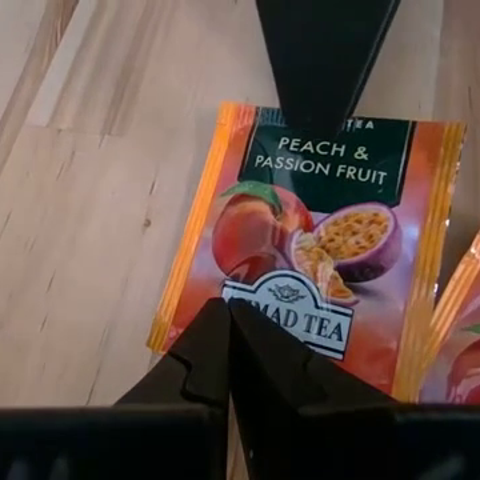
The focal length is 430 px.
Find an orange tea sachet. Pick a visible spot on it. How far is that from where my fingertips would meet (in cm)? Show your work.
Where the fingertips would meet: pixel (233, 313), depth ≈ 10.9 cm
Orange tea sachet: pixel (312, 240), depth ≈ 10.5 cm
Ahead = object depth - fingertip depth = 10.5 - 10.9 = -0.4 cm
Right of the fingertips ≈ 1.9 cm
Down from the fingertips ≈ -1.8 cm
Total distance = sqrt(ahead^2 + right^2 + down^2) = sqrt((-0.4)^2 + 1.9^2 + (-1.8)^2) = 2.6 cm
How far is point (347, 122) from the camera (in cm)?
11.0
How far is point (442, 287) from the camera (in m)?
0.099
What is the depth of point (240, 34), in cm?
12.7
